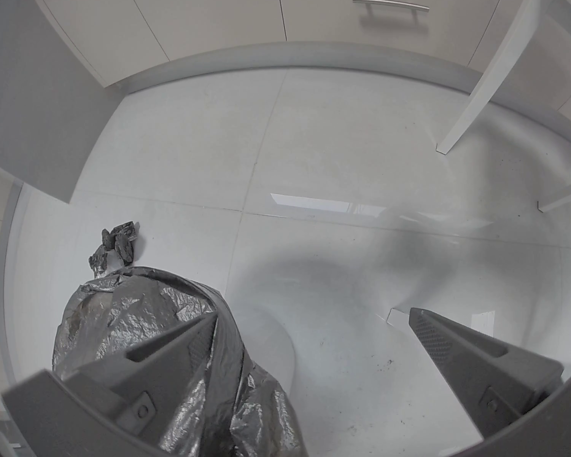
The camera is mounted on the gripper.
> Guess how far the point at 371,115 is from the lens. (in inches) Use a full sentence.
Along the camera's viewing axis, the point at 371,115 is 15.4 inches out.
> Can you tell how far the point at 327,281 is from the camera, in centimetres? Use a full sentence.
The point at 327,281 appears at a camera distance of 32.7 centimetres.
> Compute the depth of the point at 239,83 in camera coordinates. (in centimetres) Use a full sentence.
The estimated depth of the point at 239,83 from the camera is 49.7 centimetres.
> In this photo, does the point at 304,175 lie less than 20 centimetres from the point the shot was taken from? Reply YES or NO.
NO
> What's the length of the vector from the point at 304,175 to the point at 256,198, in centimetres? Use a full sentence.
The straight-line distance between the point at 304,175 and the point at 256,198 is 10.5 centimetres.
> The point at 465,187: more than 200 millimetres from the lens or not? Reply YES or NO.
YES
